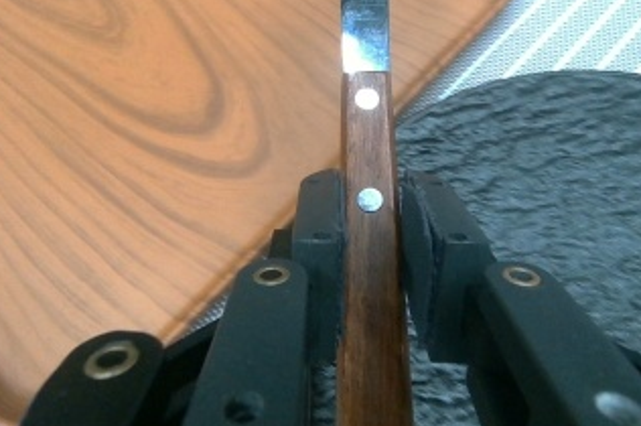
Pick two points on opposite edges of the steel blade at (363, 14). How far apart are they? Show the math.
Physical span ~ 1.2 cm
Edges: (341, 14), (388, 14)
Apparent span = 388 - 341 = 47 px
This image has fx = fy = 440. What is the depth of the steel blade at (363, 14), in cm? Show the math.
Depth = focal length * physical span / apparent span = 440 * 1.2 / 47 = 11.2 cm
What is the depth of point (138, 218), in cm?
16.3
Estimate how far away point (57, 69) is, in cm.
18.8
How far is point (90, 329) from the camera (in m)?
0.15
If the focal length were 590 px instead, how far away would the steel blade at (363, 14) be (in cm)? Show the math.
Depth = focal length * physical span / apparent span = 590 * 1.2 / 47 = 15.1 cm
